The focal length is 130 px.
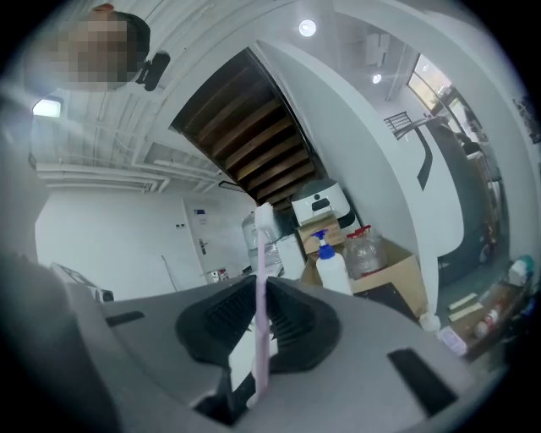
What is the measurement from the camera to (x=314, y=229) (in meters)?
0.919

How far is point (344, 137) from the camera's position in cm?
63.4

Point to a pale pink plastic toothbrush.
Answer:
[260, 295]

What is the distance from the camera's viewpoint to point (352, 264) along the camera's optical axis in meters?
0.696

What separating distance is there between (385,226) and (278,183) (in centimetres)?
176.2

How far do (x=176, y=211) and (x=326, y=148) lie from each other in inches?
103.29

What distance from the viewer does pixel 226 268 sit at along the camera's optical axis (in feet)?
8.635

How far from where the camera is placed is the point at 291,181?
2046 mm

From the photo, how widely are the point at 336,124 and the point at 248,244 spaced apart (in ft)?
4.663

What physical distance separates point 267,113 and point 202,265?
2.617 m

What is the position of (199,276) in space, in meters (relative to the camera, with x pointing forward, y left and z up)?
(2.026, 1.236, -1.096)

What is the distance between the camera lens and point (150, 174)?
4.985ft

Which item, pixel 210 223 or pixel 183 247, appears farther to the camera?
pixel 210 223

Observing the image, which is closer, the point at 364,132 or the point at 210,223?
the point at 364,132

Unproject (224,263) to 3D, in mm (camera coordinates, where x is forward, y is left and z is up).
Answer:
(2633, 944, -1052)

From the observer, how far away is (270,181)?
2158 mm

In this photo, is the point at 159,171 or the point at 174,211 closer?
the point at 159,171

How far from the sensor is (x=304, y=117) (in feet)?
4.409
